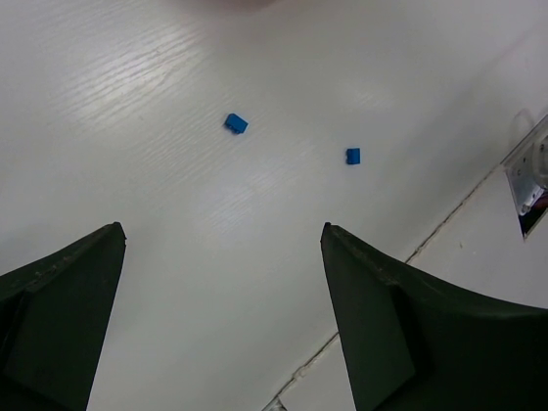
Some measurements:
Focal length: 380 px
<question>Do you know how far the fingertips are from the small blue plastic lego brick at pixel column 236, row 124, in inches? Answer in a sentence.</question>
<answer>Measured at the fingertips, my distance to the small blue plastic lego brick at pixel column 236, row 124 is 6.9 inches.</answer>
